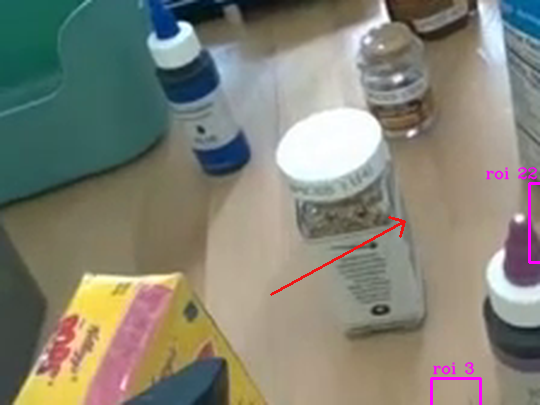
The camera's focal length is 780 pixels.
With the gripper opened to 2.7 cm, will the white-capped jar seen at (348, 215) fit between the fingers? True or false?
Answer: false
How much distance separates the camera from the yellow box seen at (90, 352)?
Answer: roughly 25.3 cm
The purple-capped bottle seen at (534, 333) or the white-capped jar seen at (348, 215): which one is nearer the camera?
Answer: the purple-capped bottle
